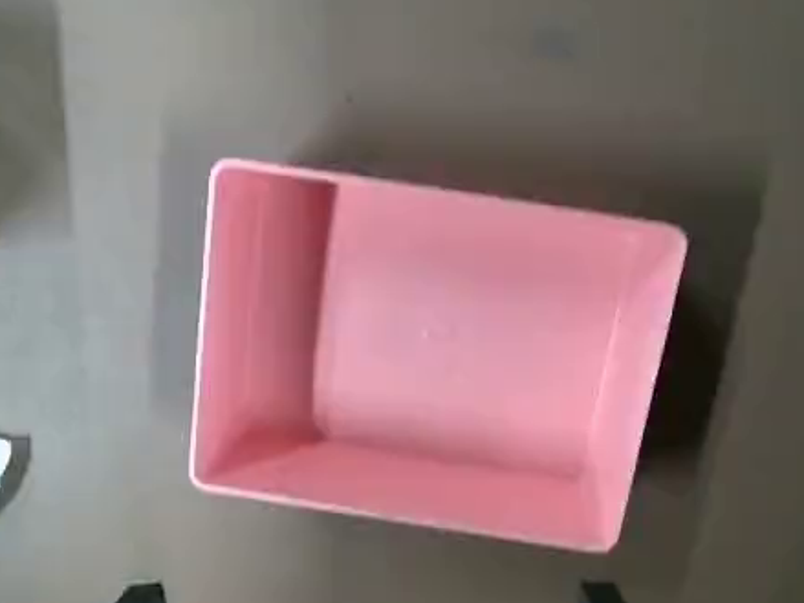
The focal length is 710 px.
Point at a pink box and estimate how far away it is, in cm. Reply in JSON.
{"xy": [429, 356], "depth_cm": 59.3}
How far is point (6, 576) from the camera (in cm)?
67.6
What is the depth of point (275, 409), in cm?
60.9
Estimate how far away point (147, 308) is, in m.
0.60
